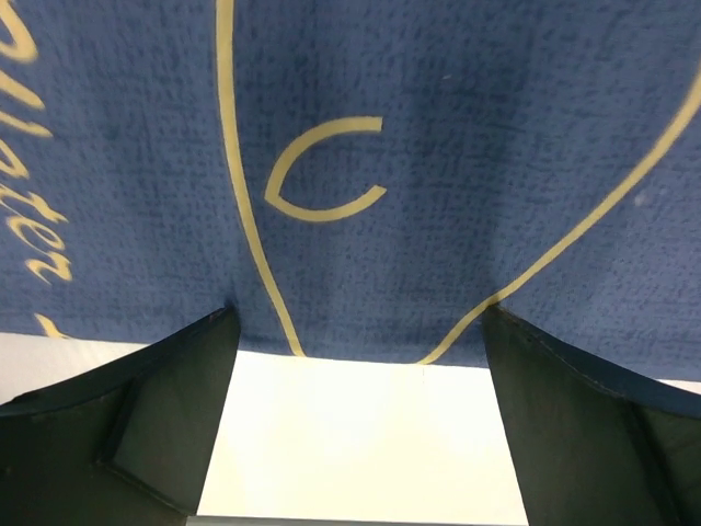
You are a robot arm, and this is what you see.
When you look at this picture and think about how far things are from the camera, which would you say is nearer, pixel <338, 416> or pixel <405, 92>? Pixel <405, 92> is in front.
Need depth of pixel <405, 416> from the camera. It's roughly 18.3 centimetres from the lens.
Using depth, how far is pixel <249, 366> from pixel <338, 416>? 4.7 centimetres or so.
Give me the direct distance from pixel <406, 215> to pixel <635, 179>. Somewhere around 6.0 centimetres.
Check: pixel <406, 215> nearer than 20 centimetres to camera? yes
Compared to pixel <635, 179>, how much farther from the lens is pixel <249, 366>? By about 5.4 centimetres.
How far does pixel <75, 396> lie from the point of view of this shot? Approximately 7.4 centimetres.
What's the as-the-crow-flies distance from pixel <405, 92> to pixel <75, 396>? About 9.0 centimetres.
